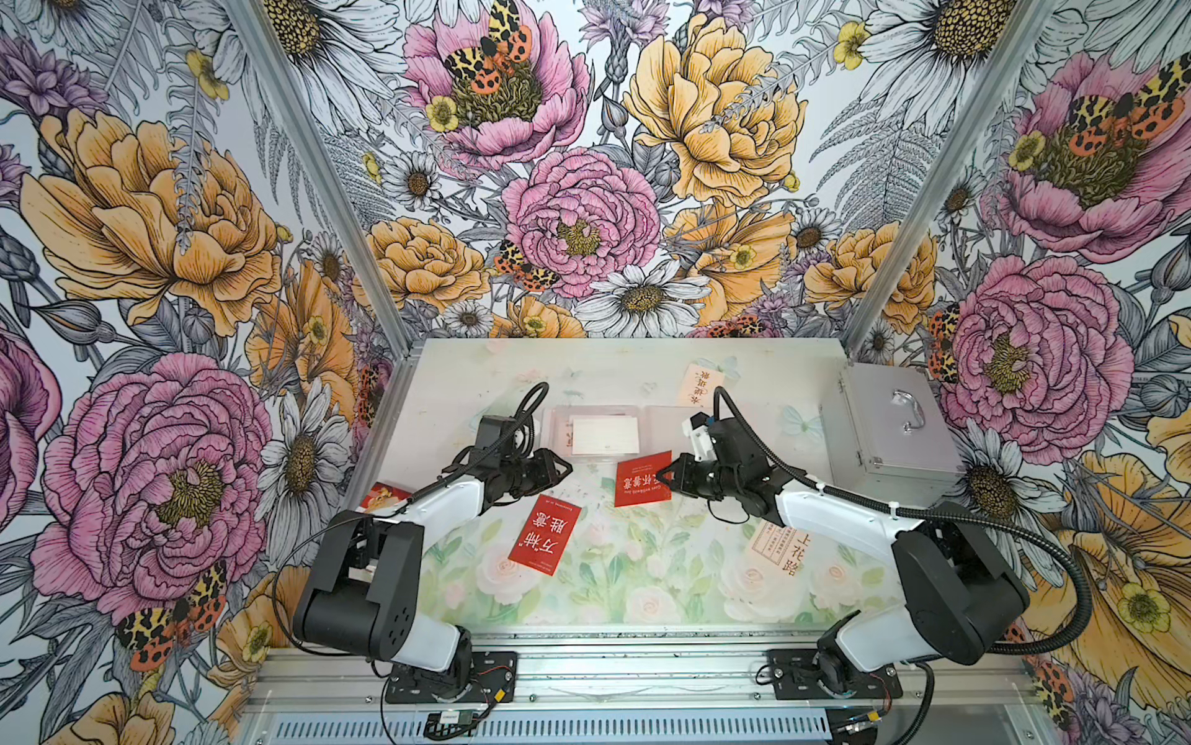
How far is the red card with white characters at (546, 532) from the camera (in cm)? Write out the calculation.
True size ≈ 13.4 cm
Endpoints: (530, 565), (561, 500)
Size in pixels = sqrt((561 - 530)^2 + (565 - 500)^2) = 72 px
Focal length ≈ 470 px
Distance = focal length * true size / size in pixels = 470 * 13.4 / 72 = 87.5 cm
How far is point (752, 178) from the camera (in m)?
0.95
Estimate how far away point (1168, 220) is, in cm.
56.7
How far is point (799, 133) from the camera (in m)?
0.88
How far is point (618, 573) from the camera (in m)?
0.86
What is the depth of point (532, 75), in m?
0.81
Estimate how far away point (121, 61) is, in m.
0.55
